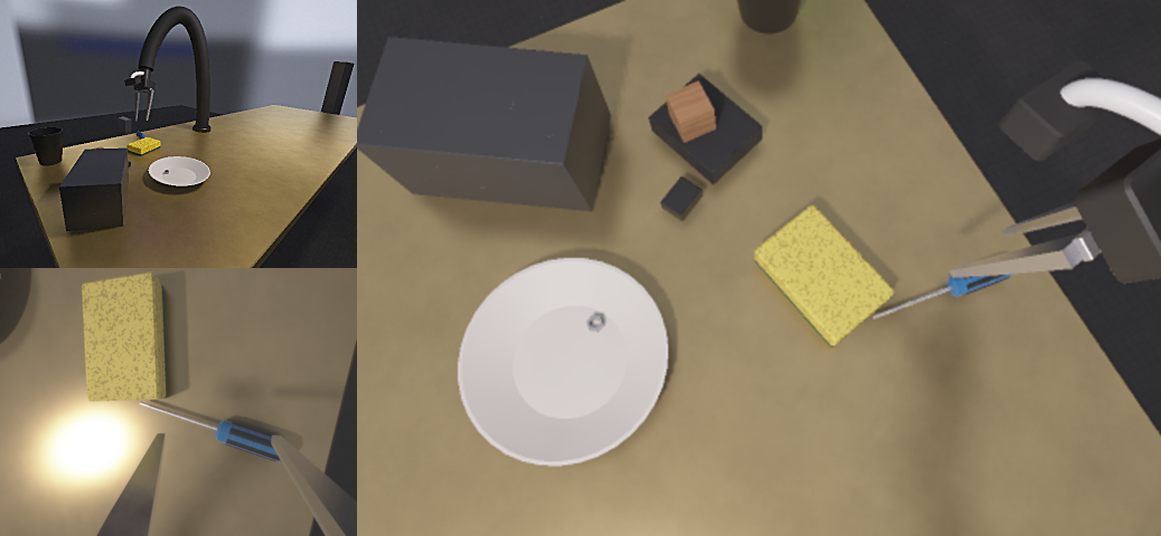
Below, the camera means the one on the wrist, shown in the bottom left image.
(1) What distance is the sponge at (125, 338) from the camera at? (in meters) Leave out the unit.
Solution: 0.206
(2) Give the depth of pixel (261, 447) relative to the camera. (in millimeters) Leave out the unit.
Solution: 192
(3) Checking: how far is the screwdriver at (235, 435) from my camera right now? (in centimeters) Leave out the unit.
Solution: 19.6
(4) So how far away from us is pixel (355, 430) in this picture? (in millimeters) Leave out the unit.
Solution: 1020
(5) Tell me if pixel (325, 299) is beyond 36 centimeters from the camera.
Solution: No
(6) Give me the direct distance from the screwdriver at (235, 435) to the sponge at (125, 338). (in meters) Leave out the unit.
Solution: 0.121
